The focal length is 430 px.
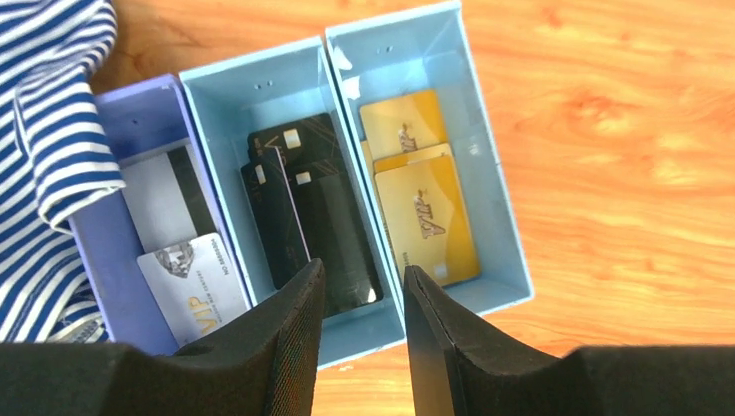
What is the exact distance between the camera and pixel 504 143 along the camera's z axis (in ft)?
1.036

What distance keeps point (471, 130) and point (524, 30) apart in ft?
0.369

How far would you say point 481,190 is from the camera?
0.880ft

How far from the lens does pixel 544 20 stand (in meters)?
0.318

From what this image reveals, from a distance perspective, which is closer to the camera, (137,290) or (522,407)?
(522,407)

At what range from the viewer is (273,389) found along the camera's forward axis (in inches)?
2.69

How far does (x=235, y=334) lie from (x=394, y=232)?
0.214 metres

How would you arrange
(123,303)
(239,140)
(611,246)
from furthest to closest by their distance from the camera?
(611,246)
(239,140)
(123,303)

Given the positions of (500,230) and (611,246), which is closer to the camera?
(500,230)

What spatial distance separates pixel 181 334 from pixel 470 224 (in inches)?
8.22

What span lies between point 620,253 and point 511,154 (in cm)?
11.2

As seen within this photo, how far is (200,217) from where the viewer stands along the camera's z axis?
0.278 metres

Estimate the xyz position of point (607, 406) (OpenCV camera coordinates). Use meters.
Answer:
(0.017, 0.014, 0.031)

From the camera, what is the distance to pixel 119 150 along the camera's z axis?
0.921ft

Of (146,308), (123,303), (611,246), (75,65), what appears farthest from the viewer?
(611,246)

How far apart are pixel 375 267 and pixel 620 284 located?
0.625ft

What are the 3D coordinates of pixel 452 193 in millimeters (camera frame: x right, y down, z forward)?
(58, -10, 298)

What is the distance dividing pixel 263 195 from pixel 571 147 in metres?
0.225

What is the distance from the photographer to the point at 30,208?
0.861 ft

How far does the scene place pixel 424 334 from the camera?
0.095 m

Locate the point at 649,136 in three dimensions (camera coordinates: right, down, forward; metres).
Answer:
(0.212, -0.054, 0.324)

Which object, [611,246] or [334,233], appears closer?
[334,233]

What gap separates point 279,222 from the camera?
276 millimetres
